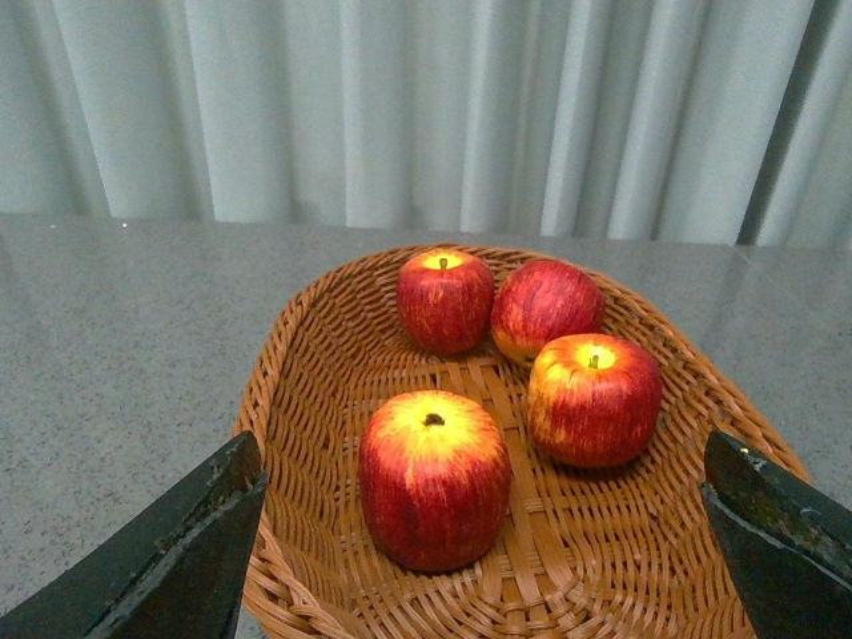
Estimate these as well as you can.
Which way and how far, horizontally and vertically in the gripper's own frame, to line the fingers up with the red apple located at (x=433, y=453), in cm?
Go 0.6 centimeters to the left and 8.1 centimeters down.
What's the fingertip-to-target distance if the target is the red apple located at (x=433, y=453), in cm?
Estimated at 11.5 centimeters.
